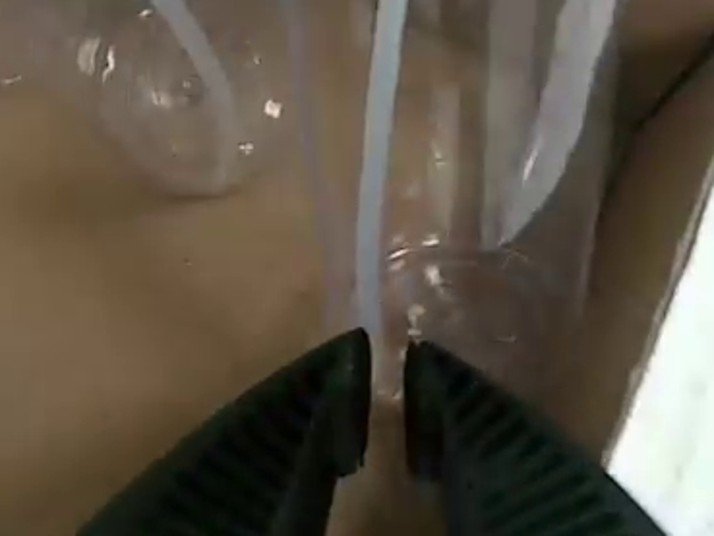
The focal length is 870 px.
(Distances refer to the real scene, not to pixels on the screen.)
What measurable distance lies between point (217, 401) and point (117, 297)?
3.0cm

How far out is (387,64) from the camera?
0.586 ft

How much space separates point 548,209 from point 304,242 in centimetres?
4.9

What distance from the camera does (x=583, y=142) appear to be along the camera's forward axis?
170 mm

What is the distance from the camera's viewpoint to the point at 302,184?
178 mm

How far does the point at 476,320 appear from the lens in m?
0.167

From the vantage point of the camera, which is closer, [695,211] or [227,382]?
[695,211]

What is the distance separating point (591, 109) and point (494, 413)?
78mm

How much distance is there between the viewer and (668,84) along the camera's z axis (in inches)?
6.37

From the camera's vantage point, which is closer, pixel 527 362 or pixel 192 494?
pixel 192 494

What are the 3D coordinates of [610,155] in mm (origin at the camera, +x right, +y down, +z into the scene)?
(51, -23, 172)

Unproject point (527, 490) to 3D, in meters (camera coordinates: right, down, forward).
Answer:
(0.020, 0.026, 0.101)

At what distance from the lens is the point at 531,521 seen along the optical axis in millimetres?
96

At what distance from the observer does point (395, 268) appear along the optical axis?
0.562 feet

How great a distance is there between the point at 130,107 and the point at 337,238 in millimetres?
52

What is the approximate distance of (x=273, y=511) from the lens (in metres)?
0.102

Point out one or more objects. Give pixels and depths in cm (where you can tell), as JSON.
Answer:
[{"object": "upright bottle", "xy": [455, 99], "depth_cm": 17.6}, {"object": "dip tube", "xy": [382, 138]}]
